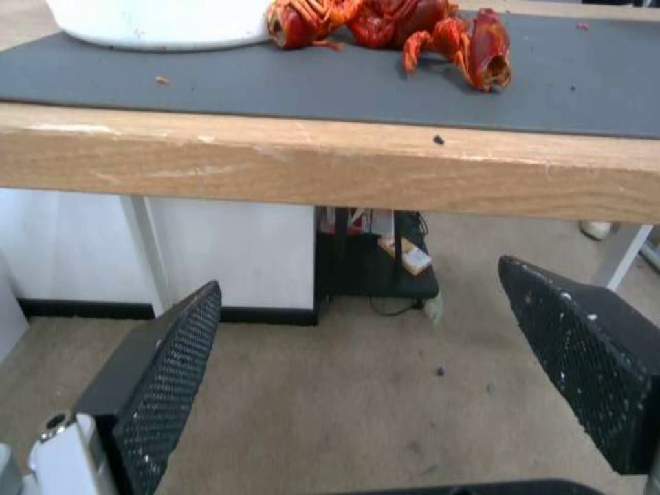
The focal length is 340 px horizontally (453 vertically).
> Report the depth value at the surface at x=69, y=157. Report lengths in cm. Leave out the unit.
14.2
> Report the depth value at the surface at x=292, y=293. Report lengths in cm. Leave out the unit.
106.3
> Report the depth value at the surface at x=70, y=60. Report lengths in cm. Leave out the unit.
20.0
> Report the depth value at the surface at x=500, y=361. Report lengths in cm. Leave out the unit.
105.3
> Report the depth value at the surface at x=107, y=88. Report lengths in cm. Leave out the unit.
17.1
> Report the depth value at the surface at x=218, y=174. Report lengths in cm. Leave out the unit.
14.5
